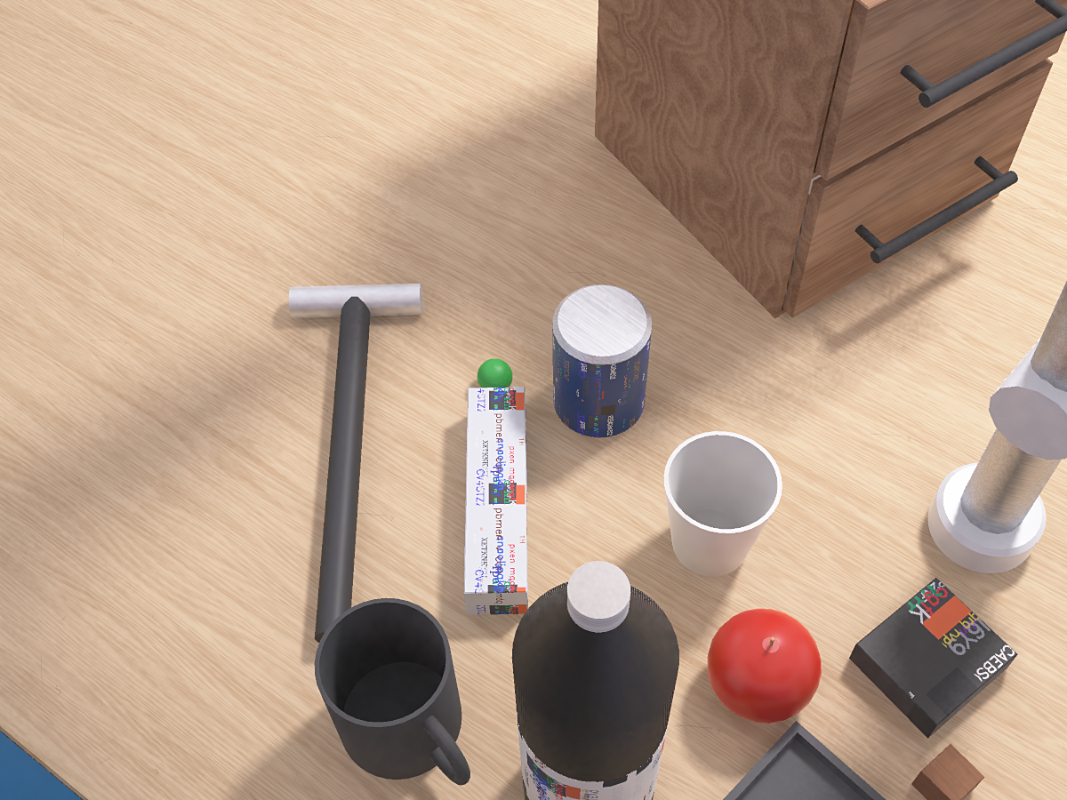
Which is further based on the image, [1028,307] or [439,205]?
[439,205]

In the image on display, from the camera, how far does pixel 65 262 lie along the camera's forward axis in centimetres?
112.9

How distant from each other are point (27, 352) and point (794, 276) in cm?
64.3

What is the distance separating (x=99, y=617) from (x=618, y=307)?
0.447 m

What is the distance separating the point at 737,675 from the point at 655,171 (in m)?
0.484

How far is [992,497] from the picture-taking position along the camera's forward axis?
89.1 cm

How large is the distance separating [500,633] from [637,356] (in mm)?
225

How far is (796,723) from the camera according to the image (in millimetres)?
869

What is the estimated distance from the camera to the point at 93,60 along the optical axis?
4.182 ft

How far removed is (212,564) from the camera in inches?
37.85

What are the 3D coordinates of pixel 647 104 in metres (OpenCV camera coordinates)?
(0.097, -0.252, 1.086)

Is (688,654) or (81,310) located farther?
(81,310)

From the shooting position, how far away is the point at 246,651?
923mm

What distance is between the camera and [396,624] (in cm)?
85.6

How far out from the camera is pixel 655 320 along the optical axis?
1.081 meters

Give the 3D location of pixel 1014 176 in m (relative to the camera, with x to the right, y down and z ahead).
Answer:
(0.394, -0.183, 1.043)

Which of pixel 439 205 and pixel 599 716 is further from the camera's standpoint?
pixel 439 205
